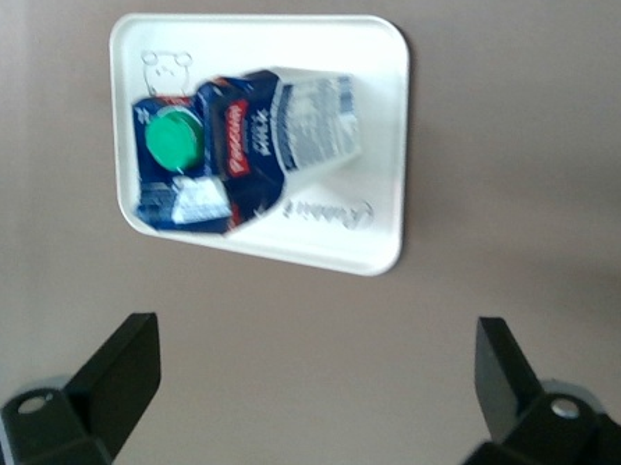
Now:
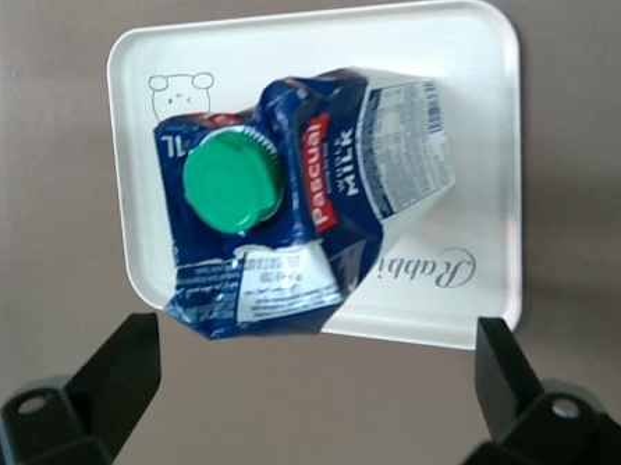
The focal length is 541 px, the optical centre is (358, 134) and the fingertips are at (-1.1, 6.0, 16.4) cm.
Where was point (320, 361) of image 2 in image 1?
[260, 277]
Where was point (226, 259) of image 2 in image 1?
[170, 187]
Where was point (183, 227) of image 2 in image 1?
[145, 165]
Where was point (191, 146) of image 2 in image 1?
[153, 118]
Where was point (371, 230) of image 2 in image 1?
[274, 178]
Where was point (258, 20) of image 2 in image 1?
[224, 17]
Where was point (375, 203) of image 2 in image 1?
[282, 161]
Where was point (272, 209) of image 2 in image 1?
[196, 159]
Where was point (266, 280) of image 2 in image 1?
[191, 200]
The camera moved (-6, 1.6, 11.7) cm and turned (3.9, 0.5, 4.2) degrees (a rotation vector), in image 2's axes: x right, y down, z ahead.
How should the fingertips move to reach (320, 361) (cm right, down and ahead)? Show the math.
In image 1: (260, 277)
Lens distortion: small
Corrected for the turn = (260, 277) rotated by (-3.9, -0.5, -4.2) degrees = (265, 325)
Parallax in x = 265 − 320 = -55 px
Pixels from centre = 265 − 358 = -93 px
Depth = (focal length × move right − pixels from centre × move ahead) / parallax = (541 × (-6) − (-93) × 11.7) / (-55) = (-3246 − (-1088.1)) / (-55) = -2157.9 / (-55) = 39.2 cm
Right of the camera = (x − centre x) × depth / focal length = (320 − 358) × 39.2 / 541 = -2.8 cm
Down from the camera = (y − centre y) × depth / focal length = (361 − 134) × 39.2 / 541 = 16.4 cm
From the fingertips = (right, down, depth) − fingertips = (-2.8, 16.4, 39.2) − (-1.1, 6.0, 16.4) = (-1.7, 10.4, 22.8) cm
Would closing now pinch that exact spot? no
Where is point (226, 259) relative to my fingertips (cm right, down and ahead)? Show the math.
In image 1: (170, 187)
Lens distortion: small
Corrected for the turn = (170, 187) rotated by (-3.9, -0.5, -4.2) degrees = (169, 239)
Parallax in x = 169 − 226 = -57 px
Pixels from centre = 169 − 358 = -189 px
Depth = (focal length × move right − pixels from centre × move ahead) / parallax = (541 × (-6) − (-189) × 11.7) / (-57) = (-3246 − (-2211.3)) / (-57) = -1034.7 / (-57) = 18.2 cm
Right of the camera = (x − centre x) × depth / focal length = (226 − 358) × 18.2 / 541 = -4.4 cm
Down from the camera = (y − centre y) × depth / focal length = (259 − 134) × 18.2 / 541 = 4.2 cm
From the fingertips = (right, down, depth) − fingertips = (-4.4, 4.2, 18.2) − (-1.1, 6.0, 16.4) = (-3.3, -1.8, 1.8) cm
Would closing now pinch that exact spot? no
